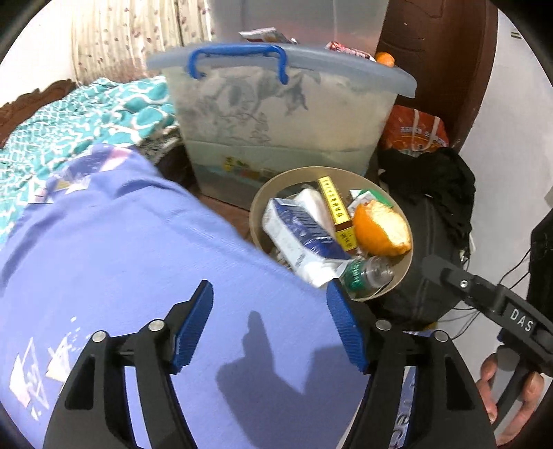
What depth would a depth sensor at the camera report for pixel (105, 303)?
15.7 cm.

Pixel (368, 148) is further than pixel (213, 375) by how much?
16.2 cm.

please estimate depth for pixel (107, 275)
17.6 cm.

